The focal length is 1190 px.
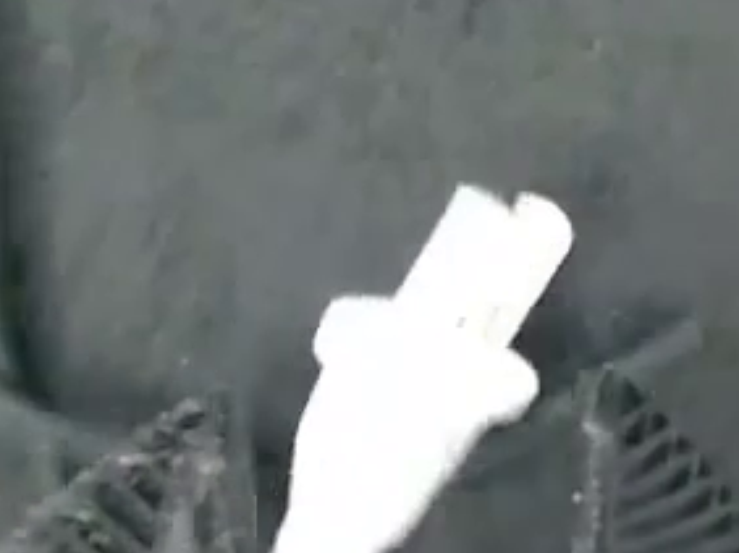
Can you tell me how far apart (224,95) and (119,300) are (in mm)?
26

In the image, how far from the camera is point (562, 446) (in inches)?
5.79

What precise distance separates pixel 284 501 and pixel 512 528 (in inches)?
1.11

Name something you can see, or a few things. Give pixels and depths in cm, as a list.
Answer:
- small white plug (415, 349): 14.0 cm

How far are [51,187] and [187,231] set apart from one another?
0.016m

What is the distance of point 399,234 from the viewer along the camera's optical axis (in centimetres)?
14.1

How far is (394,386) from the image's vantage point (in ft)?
0.456

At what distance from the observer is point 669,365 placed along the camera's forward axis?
0.148 metres

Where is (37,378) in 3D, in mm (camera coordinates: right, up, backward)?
(-38, -12, -137)

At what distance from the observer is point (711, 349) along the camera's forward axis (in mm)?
148

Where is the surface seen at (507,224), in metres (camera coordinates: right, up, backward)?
(0.016, 0.006, -0.143)

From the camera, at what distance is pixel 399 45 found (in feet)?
0.454

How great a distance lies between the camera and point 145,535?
104mm

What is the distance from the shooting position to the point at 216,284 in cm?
13.8
